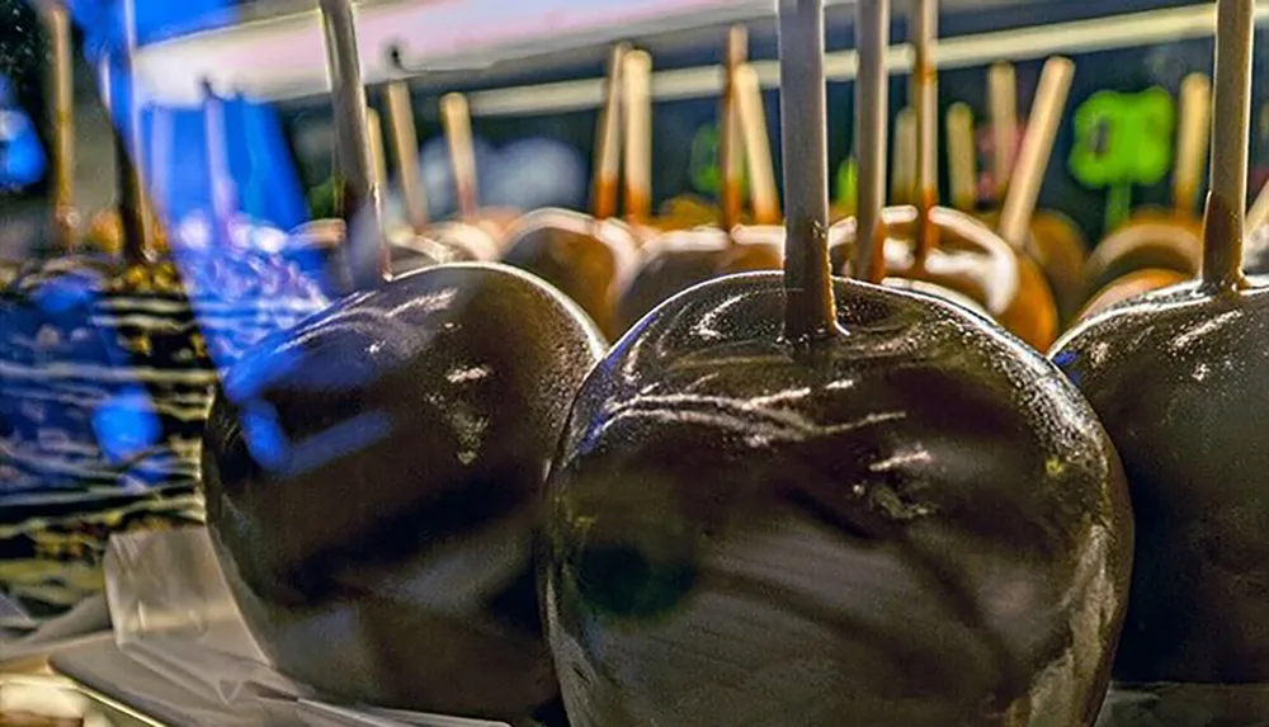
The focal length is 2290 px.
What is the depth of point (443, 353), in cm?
52.1
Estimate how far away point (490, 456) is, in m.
0.517
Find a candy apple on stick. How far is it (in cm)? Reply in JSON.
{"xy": [584, 236], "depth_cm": 86.6}
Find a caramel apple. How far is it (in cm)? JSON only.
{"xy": [729, 234], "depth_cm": 78.3}
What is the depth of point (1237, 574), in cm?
50.0
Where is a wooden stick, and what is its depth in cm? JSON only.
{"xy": [731, 132], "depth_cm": 85.7}
